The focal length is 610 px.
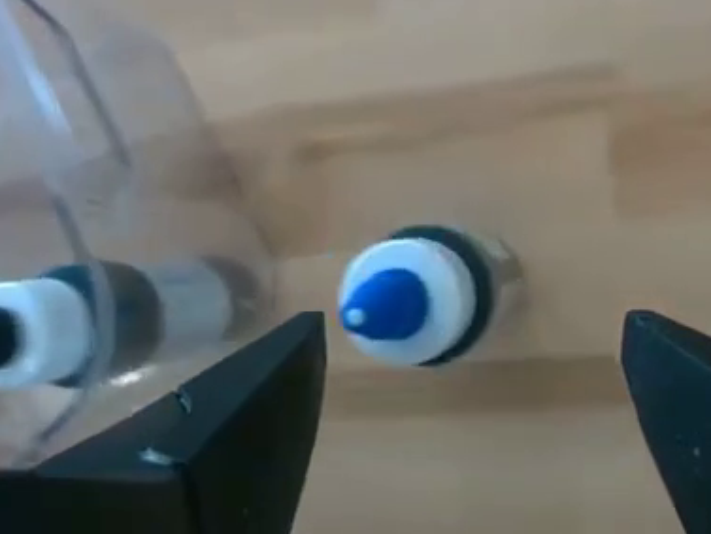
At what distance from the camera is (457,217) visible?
0.223 m

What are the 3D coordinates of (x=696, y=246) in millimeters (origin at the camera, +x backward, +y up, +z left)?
(-194, 7, -115)

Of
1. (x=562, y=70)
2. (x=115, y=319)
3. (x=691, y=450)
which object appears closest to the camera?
(x=691, y=450)

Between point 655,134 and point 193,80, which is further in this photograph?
point 193,80

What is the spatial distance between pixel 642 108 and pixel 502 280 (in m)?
0.077

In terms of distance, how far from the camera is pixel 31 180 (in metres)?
0.291

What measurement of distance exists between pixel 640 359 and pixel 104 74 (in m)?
0.257

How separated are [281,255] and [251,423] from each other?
175mm

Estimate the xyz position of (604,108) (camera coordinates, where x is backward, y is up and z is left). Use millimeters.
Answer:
(-203, 55, -87)

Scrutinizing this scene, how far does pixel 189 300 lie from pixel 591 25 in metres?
0.171

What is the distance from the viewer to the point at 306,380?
0.311ft

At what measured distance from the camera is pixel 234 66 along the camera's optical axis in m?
0.253

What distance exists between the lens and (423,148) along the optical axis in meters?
0.226

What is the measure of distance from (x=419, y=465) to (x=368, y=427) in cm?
2.4

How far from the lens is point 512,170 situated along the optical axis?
0.215 m

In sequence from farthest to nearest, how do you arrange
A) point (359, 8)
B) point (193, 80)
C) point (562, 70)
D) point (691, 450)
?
point (193, 80) → point (359, 8) → point (562, 70) → point (691, 450)

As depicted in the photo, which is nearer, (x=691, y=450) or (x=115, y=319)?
(x=691, y=450)

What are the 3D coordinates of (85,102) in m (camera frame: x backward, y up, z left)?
(-0.280, 0.072, 0.116)

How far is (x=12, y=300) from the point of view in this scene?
165 millimetres

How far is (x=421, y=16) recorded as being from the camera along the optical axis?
8.86 inches

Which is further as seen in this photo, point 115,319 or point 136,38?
point 136,38

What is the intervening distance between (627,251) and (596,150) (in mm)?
37

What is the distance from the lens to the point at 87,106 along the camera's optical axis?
0.279 meters
